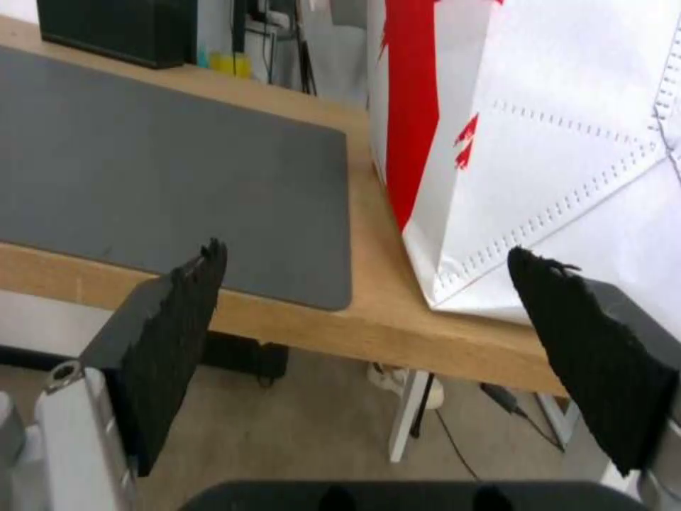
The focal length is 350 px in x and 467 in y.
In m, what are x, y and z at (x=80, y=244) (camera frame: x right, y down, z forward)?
(-0.158, -0.004, 0.208)

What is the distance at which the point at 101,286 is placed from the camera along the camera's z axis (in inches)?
7.88

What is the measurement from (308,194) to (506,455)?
3.912ft

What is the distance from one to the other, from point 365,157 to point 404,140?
0.243 m

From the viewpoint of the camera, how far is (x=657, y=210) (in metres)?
0.188

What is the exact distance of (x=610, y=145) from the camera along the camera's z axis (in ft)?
0.599

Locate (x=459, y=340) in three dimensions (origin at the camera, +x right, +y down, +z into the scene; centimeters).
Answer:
(7.0, 3.8, 20.0)

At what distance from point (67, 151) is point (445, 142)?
31.1 cm

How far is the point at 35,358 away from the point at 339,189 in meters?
1.212

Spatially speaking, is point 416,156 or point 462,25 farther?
point 416,156

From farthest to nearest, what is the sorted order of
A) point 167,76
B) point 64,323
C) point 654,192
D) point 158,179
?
point 64,323 > point 167,76 > point 158,179 > point 654,192

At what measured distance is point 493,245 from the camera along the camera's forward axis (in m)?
0.201

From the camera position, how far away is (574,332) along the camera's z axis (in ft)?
0.310

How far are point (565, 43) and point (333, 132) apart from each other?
0.396 m

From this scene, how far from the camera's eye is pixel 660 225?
0.190 meters

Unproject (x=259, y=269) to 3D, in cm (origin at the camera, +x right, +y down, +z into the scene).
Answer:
(-5.1, 0.8, 21.8)

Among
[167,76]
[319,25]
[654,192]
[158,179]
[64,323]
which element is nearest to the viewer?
[654,192]

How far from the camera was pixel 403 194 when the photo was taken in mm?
238

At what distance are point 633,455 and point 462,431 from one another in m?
1.278

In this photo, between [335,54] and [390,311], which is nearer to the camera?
[390,311]

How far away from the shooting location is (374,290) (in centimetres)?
22.4

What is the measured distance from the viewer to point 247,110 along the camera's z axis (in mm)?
533

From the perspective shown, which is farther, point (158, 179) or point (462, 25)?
point (158, 179)
